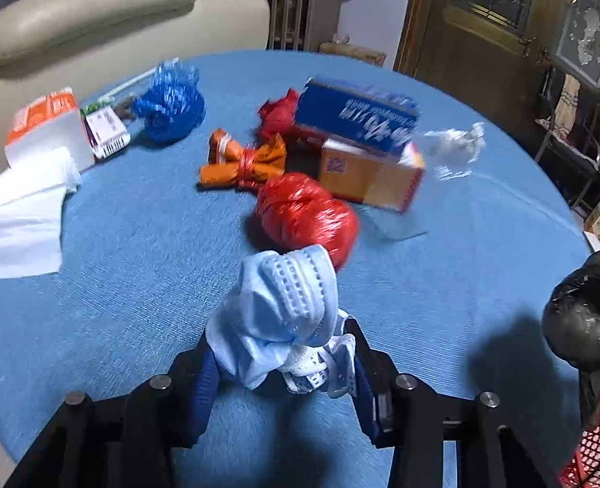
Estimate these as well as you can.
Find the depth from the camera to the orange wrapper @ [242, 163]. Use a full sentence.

The camera sees the orange wrapper @ [242, 163] at a depth of 22.5 cm.

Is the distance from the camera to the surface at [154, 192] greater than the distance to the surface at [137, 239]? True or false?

true

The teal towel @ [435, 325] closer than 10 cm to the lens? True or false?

I don't see a teal towel.

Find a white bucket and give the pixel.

I can't answer that: there isn't a white bucket in the photo.

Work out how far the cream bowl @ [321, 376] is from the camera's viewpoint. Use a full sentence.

There isn't a cream bowl in this view.

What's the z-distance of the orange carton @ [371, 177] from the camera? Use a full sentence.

Seen from the camera, the orange carton @ [371, 177] lies at a depth of 22.5 cm.

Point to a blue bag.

[170, 105]

